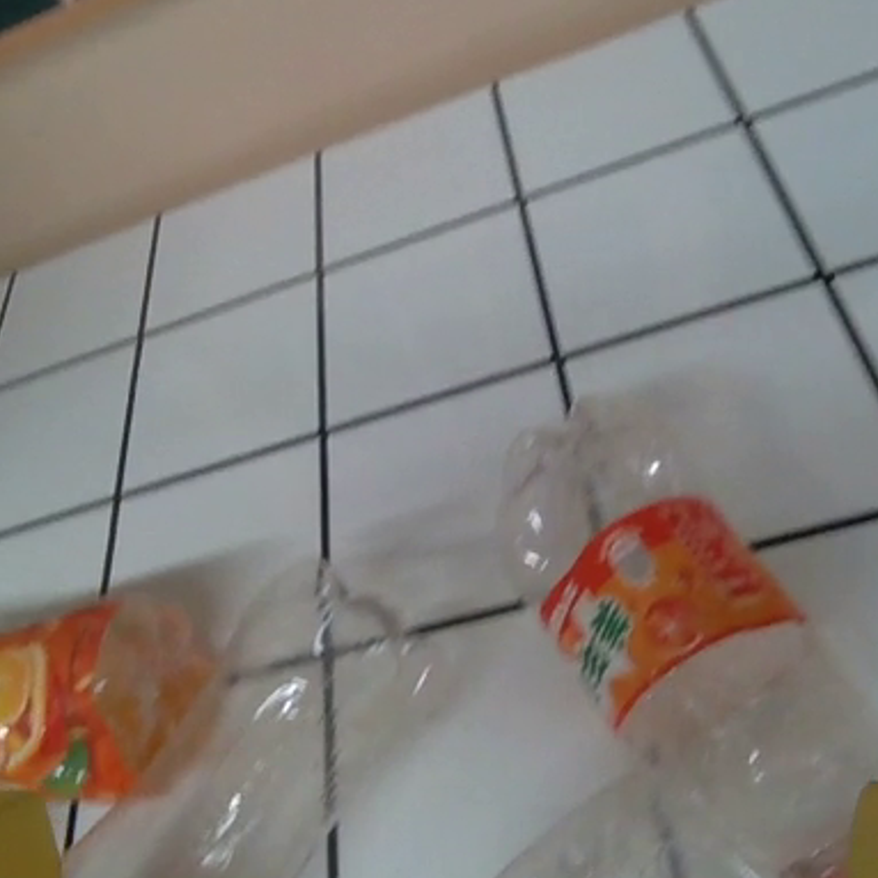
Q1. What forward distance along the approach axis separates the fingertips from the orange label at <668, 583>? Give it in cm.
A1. 12.2 cm.

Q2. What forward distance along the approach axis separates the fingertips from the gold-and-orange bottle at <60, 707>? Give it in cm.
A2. 14.2 cm.

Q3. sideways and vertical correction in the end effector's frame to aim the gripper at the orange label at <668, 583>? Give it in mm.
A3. 56 mm to the right / 45 mm down.

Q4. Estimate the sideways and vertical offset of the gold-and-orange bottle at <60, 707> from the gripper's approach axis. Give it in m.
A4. 0.112 m to the left / 0.101 m down.

